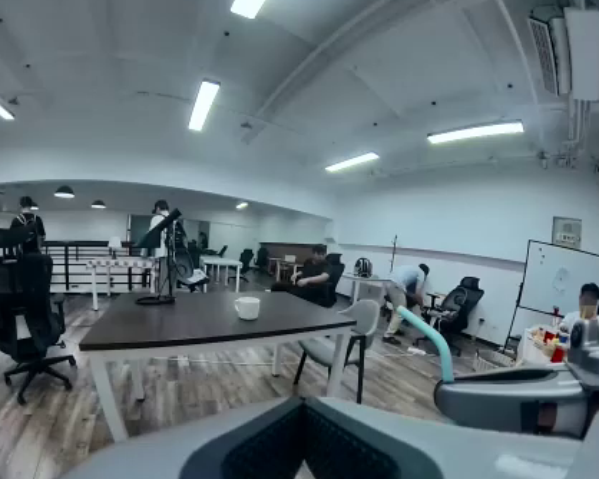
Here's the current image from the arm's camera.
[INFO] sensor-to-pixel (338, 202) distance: 5.87 m
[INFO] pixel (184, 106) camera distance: 3.40 m
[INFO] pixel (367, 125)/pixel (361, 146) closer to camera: pixel (367, 125)
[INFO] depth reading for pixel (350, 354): 1.23 m
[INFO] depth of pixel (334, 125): 3.77 m
